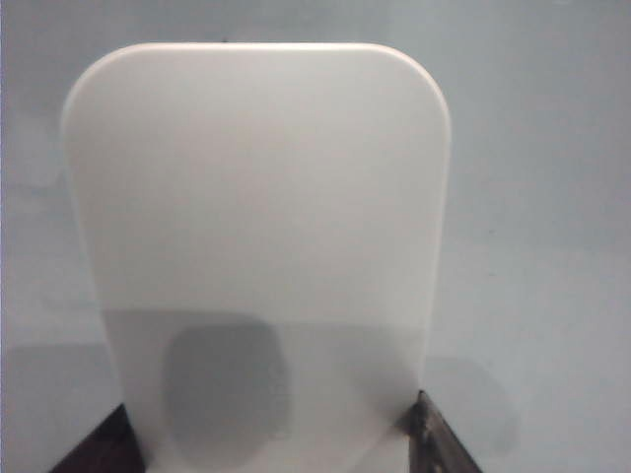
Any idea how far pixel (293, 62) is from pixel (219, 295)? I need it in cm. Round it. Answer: That's roughly 4 cm.
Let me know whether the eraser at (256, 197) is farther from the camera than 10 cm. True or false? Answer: False.
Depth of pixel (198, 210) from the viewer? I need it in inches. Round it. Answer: About 3 in.
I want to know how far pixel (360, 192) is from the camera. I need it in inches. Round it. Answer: About 3 in from the camera.
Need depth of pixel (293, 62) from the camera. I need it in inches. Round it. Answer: Close to 3 in.
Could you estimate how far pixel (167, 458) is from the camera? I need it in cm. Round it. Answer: I'd say 9 cm.
